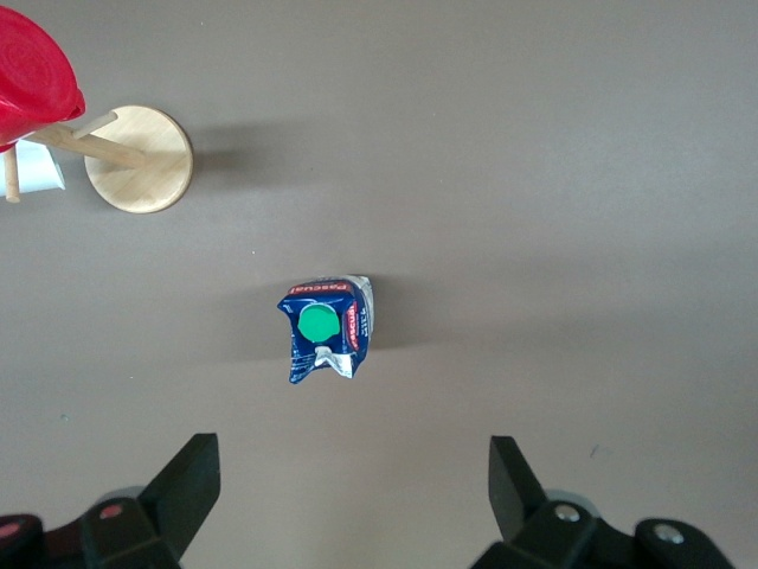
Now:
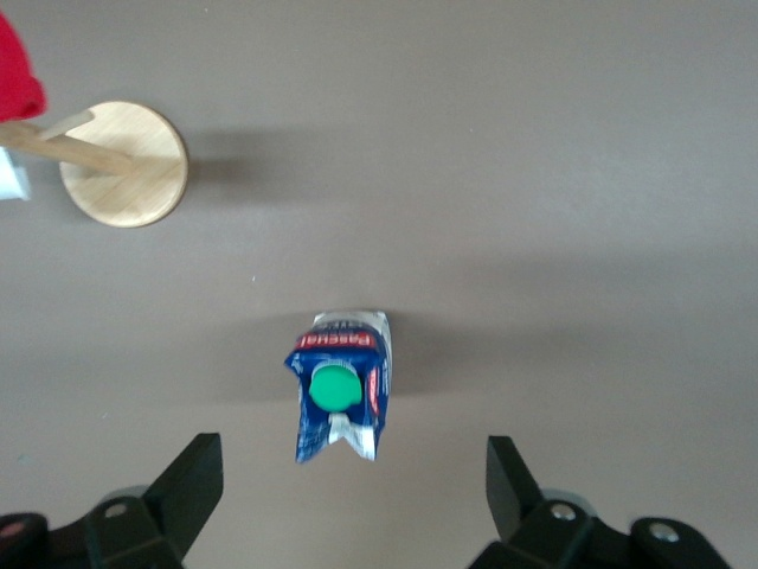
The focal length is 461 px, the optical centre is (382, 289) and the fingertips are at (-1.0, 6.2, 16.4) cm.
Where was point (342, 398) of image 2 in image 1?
[324, 330]
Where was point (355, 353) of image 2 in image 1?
[334, 297]
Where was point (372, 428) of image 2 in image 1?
[349, 354]
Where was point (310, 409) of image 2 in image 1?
[299, 341]
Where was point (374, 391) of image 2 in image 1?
[354, 331]
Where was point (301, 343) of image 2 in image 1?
[291, 291]
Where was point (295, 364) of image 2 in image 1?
[286, 306]
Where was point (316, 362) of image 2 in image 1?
[303, 304]
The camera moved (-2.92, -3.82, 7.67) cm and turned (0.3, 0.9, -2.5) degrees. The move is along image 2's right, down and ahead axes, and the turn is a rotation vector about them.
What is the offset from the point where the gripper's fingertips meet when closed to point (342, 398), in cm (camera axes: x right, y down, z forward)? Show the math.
Match in image 1: (324, 330)
Lens distortion: small
Corrected for the turn = (324, 330) rotated by (-0.3, -0.9, 2.5) degrees = (315, 330)
Disparity in y = 330 − 398 = -68 px
Pixels from centre = 330 − 289 = 41 px
Depth = (focal length × move down − pixels from centre × move ahead) ÷ disparity = (461 × (-3.82) − 41 × 7.67) ÷ (-68) = (-1761.02 − 314.47) ÷ (-68) = -2075.49 ÷ (-68) = 30.5 cm
Right of the camera = (x − centre x) × depth ÷ focal length = (342 − 382) × 30.5 ÷ 461 = -2.6 cm
Down from the camera = (y − centre y) × depth ÷ focal length = (398 − 289) × 30.5 ÷ 461 = 7.2 cm
Offset = (right, down, depth) − fingertips = (-2.6, 7.2, 30.5) − (-1.0, 6.2, 16.4) = (-1.6, 1.0, 14.1) cm
Is that point where the fingertips would close? no
